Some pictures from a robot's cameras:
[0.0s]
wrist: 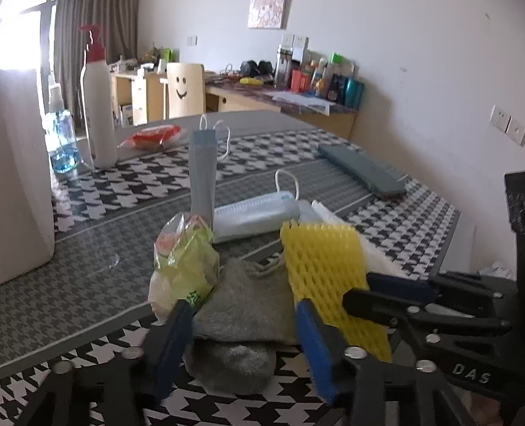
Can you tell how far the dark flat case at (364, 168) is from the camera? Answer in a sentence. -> From the lens, the dark flat case at (364, 168) is about 376mm away.
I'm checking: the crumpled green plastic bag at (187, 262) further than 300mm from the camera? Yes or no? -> no
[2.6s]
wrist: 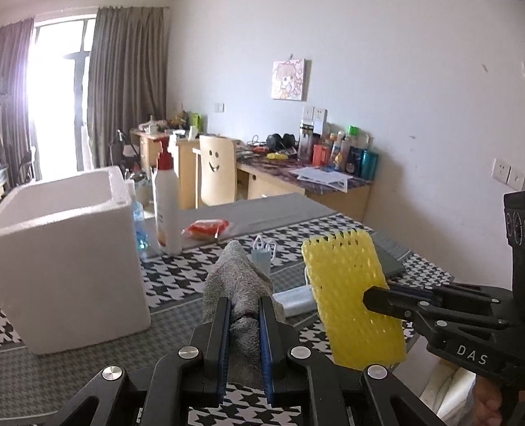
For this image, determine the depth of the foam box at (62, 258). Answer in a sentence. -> The foam box at (62, 258) has a depth from the camera of 168mm.
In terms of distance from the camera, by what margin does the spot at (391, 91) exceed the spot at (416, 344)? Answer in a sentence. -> Compared with the spot at (416, 344), the spot at (391, 91) is farther from the lens by 796mm.
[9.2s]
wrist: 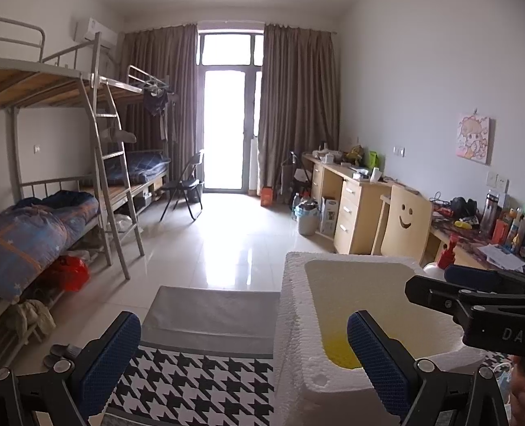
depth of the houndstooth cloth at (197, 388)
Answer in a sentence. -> The houndstooth cloth at (197, 388) has a depth from the camera of 252mm.
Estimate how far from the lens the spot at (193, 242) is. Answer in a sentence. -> The depth at the spot at (193, 242) is 2289mm.
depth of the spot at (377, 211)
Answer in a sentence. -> Measured from the camera, the spot at (377, 211) is 1776mm away.
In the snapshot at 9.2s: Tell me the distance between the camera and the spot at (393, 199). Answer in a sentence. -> The range from the camera to the spot at (393, 199) is 1258mm.
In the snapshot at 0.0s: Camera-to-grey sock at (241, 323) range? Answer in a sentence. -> Relative to the camera, the grey sock at (241, 323) sits at a depth of 120mm.
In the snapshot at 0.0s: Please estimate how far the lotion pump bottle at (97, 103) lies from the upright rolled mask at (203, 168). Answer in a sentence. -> The straight-line distance between the lotion pump bottle at (97, 103) and the upright rolled mask at (203, 168) is 192mm.
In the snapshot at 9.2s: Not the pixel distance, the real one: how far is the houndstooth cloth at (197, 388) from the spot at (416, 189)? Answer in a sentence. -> Measured in 3D, the distance from the houndstooth cloth at (197, 388) to the spot at (416, 189) is 2132mm.
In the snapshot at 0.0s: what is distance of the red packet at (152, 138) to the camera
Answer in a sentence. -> The picture puts the red packet at (152, 138) at a depth of 334mm.
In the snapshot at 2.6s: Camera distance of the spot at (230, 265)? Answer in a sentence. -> The range from the camera to the spot at (230, 265) is 126mm.
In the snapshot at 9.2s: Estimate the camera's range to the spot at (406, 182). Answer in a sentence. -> The spot at (406, 182) lies at roughly 1979mm from the camera.
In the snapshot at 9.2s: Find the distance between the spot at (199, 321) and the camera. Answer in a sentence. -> In camera coordinates, the spot at (199, 321) has a depth of 372mm.
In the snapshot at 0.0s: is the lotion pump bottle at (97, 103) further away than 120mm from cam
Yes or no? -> yes
